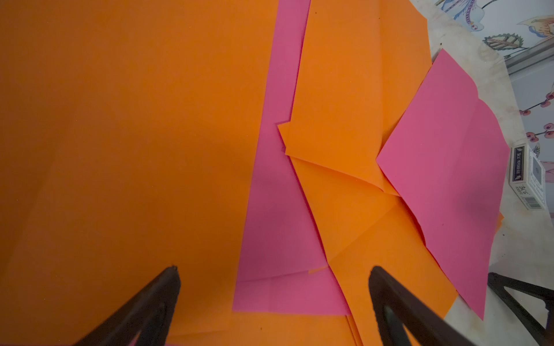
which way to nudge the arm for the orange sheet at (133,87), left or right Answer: left
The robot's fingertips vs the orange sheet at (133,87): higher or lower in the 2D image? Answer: lower
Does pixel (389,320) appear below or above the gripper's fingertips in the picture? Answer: below
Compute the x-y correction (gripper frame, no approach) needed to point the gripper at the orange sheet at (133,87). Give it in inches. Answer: left by 3.3 in, up by 3.0 in
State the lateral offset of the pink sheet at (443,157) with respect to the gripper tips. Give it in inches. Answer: right by 7.9 in
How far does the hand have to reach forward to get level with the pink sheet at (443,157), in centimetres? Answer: 14.7 cm
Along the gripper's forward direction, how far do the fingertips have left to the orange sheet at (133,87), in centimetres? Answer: 6.2 cm
